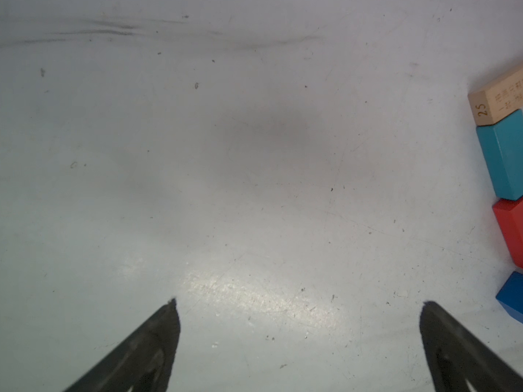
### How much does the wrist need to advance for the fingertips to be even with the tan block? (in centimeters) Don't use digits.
Twelve centimetres.

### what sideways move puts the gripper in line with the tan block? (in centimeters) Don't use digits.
Right sixteen centimetres.

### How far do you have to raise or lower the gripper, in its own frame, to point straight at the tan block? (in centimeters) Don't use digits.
Up six centimetres.

